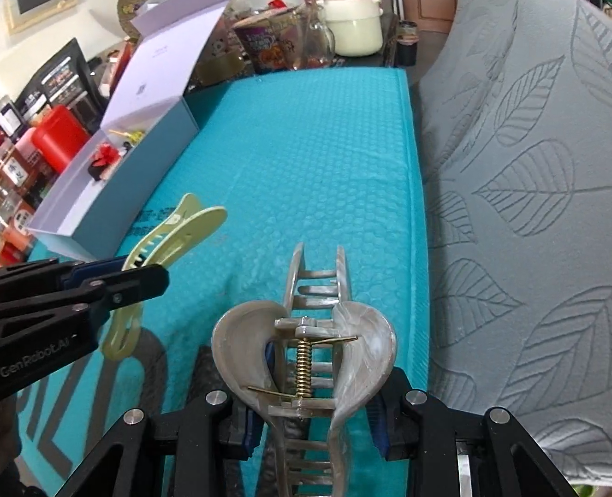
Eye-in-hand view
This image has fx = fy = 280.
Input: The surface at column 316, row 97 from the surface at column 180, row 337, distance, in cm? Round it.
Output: 29
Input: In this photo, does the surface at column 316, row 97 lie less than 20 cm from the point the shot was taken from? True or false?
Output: False
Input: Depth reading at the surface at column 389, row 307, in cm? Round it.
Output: 16
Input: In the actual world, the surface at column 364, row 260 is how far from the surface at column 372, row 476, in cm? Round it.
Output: 13
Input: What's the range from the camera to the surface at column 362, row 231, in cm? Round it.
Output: 19
